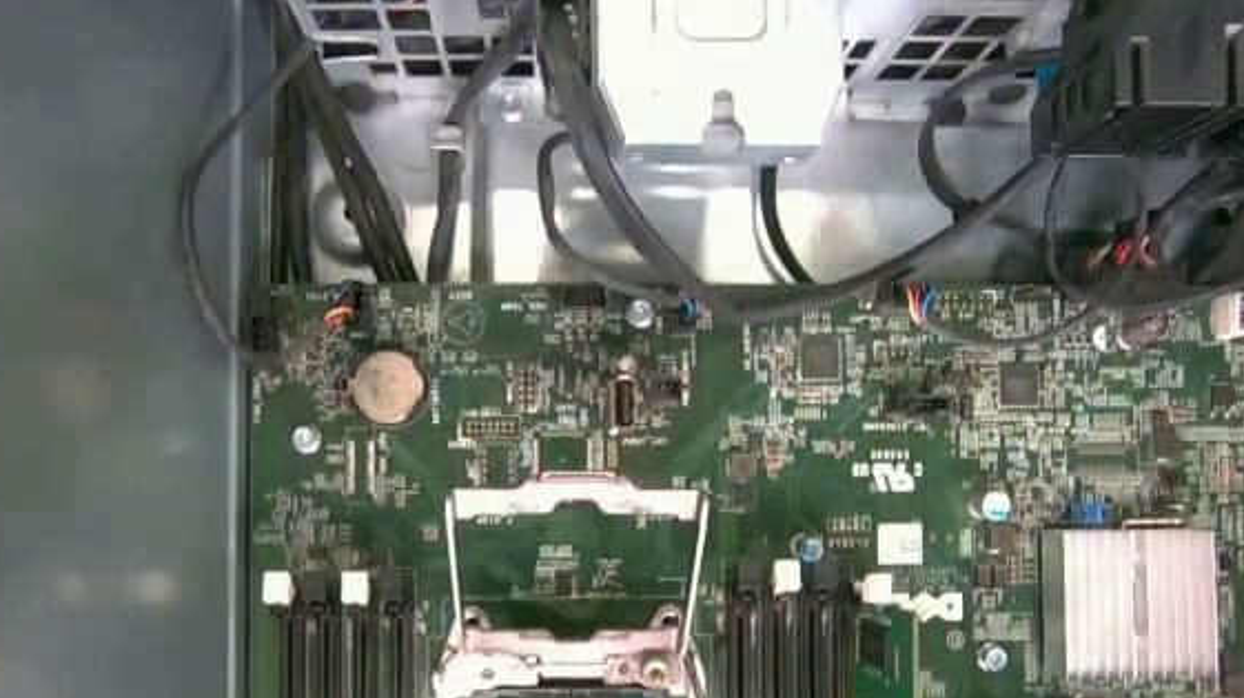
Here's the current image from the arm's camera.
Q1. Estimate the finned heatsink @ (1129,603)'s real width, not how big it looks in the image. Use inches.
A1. 1.9

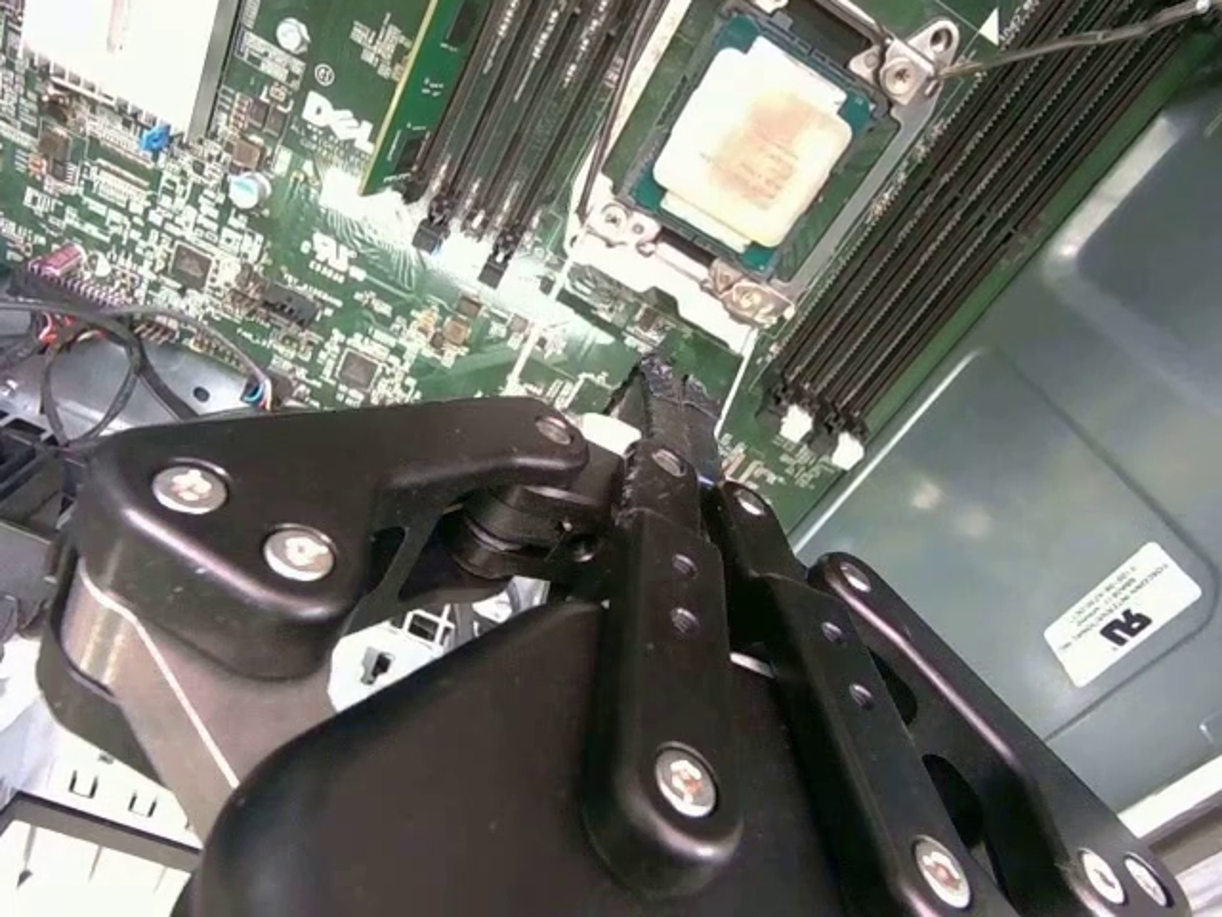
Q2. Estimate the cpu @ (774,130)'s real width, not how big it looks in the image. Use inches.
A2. 1.7

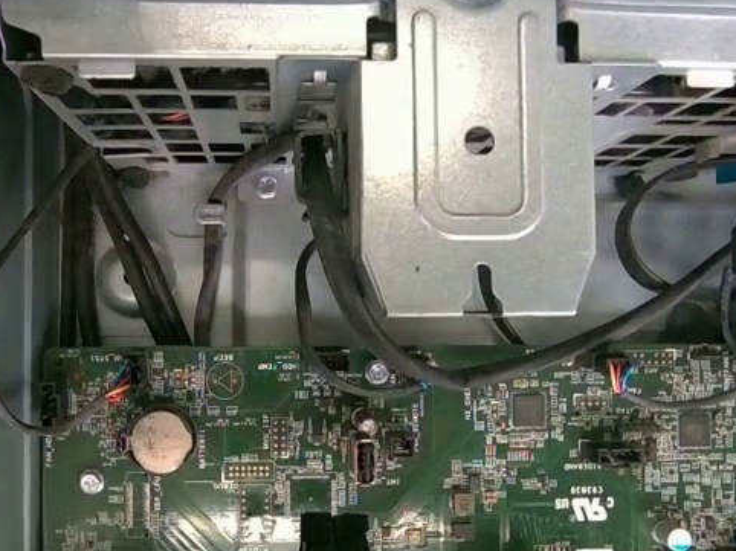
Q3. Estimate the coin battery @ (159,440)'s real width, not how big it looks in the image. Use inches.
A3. 0.8

